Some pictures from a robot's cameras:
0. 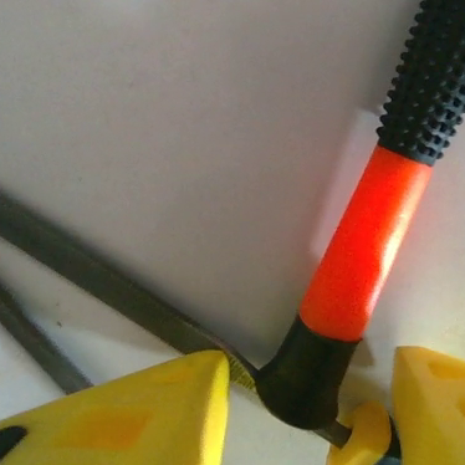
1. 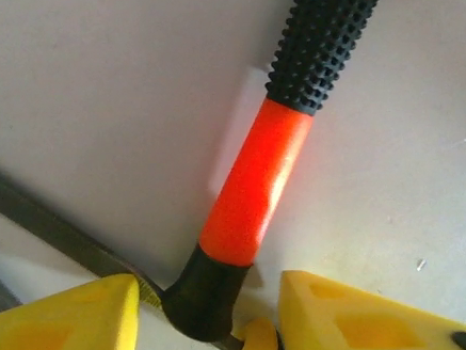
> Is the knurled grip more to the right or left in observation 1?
right
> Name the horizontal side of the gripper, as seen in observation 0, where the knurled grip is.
right
